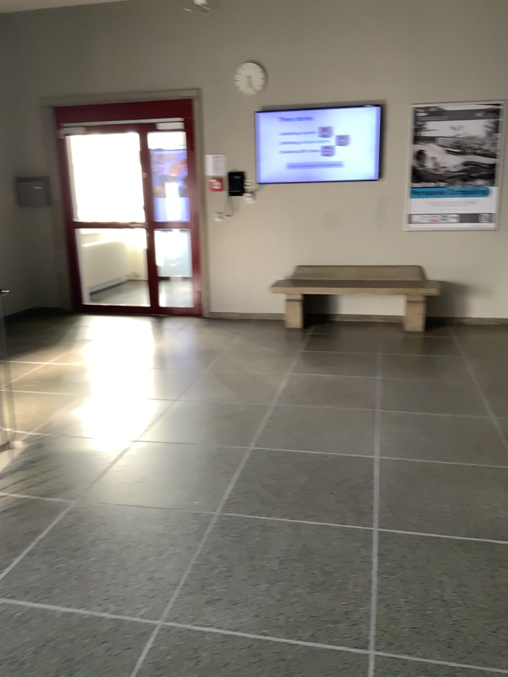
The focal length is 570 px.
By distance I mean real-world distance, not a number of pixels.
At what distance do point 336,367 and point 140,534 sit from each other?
2.51 m

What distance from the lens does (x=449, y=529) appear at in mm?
2355

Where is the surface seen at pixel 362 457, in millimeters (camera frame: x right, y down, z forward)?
(571, 643, 3012)

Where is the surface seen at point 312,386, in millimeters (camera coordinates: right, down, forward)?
(417, 362, 4137)

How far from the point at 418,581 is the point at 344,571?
27 centimetres

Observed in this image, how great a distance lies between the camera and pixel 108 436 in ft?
11.0

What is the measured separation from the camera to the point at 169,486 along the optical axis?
9.07 feet

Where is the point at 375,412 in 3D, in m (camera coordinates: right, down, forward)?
(0.77, 0.49, 3.62)

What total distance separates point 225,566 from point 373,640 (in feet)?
2.04

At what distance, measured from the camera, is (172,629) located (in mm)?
1854

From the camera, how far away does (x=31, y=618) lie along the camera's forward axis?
6.34 feet

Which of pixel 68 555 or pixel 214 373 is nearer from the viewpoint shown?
pixel 68 555

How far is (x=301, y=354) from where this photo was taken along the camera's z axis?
4953mm

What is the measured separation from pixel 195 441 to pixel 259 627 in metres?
1.49

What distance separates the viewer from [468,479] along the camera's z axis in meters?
2.76

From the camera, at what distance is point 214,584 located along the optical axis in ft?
6.77

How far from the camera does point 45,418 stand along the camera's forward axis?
3.67 metres

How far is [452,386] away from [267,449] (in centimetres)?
165

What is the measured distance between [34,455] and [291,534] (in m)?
1.61
